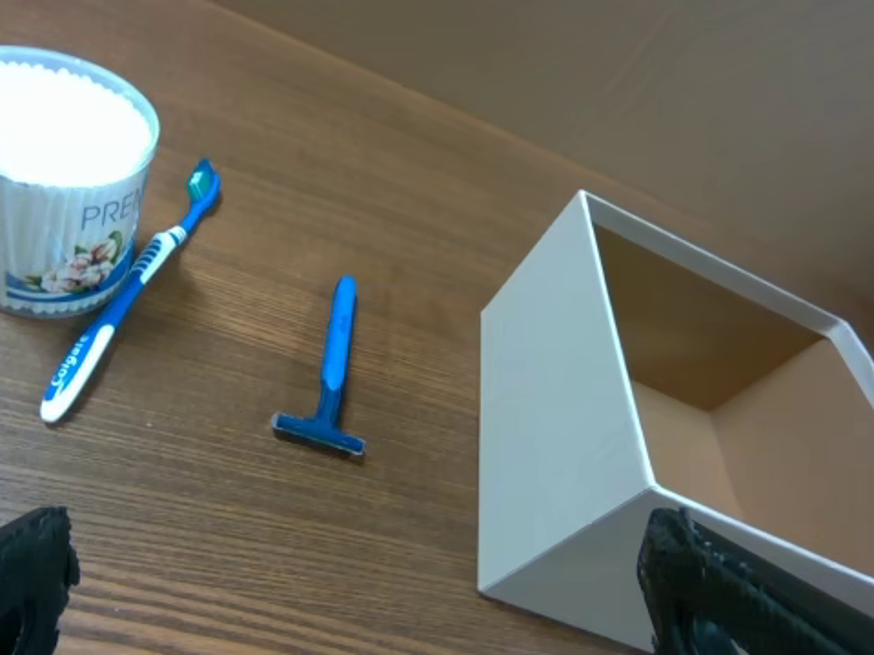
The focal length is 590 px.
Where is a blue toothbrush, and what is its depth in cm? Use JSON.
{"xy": [81, 361], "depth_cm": 24.1}
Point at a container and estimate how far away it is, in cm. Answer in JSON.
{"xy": [28, 228], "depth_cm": 21.7}
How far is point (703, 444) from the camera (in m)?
0.39
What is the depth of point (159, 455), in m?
0.24
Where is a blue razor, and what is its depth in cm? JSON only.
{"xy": [315, 430], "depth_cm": 26.5}
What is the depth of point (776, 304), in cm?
34.6
